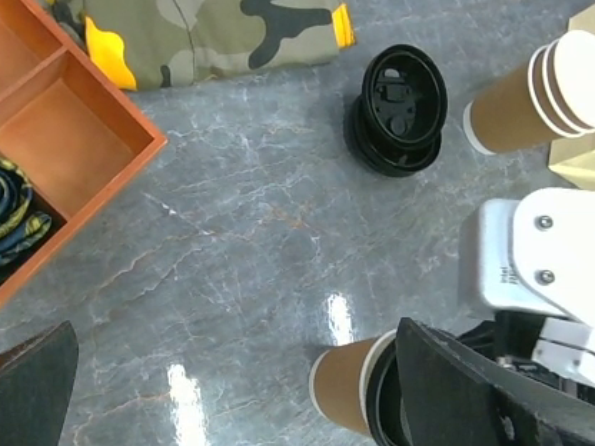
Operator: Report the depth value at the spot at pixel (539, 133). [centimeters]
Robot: Its depth is about 54.3 cm.
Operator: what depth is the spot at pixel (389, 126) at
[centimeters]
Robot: About 51.2 cm from the camera.
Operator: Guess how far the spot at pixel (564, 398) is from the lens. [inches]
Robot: 3.8 in, roughly.
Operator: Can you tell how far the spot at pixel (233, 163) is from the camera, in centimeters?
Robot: The depth is 46.2 cm.
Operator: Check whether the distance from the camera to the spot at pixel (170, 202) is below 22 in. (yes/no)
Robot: Yes.
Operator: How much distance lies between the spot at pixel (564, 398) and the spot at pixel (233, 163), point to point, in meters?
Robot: I get 0.385 m.
